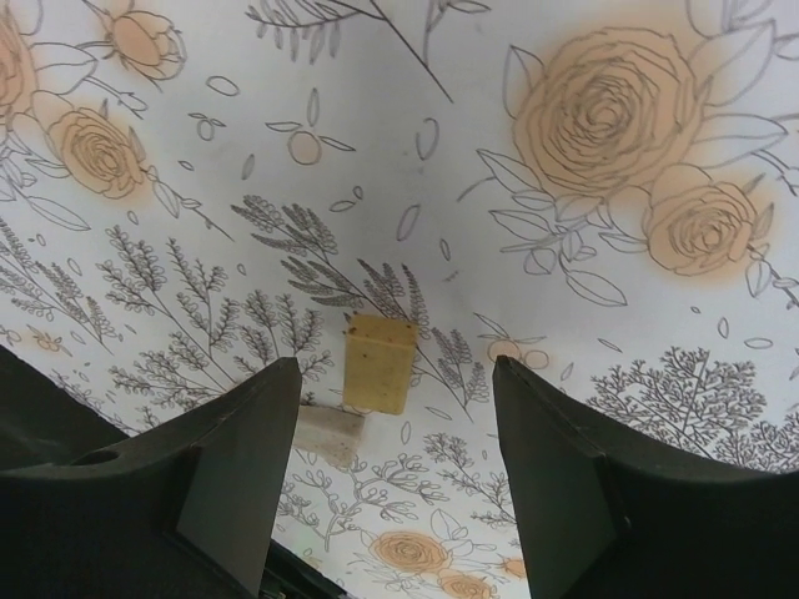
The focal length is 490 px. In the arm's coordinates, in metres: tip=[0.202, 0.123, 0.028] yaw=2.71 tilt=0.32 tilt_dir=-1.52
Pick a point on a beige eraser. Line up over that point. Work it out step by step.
Beige eraser: at (381, 343)
Spot straight below the gripper: (398, 354)
Gap right in the image ≈ -0.006 m
Gap up in the image ≈ 0.004 m
Image right, in the arm's axes = (cos(yaw), sin(yaw)) = (cos(2.71), sin(2.71)) = (-0.908, 0.418)
Image up, in the arm's axes = (-sin(yaw), cos(yaw)) = (-0.418, -0.908)
Move = gap right * image right + gap up * image up = -0.006 * (-0.908, 0.418) + 0.004 * (-0.418, -0.908) = (0.004, -0.006) m
New position = tip + move = (0.202, 0.123) + (0.004, -0.006) = (0.206, 0.117) m
Distance to move = sqrt(0.004^2 + (-0.006)^2) = 0.007 m
Lined up before moving (within 0.02 m)? 0.007 < 0.02, so yes
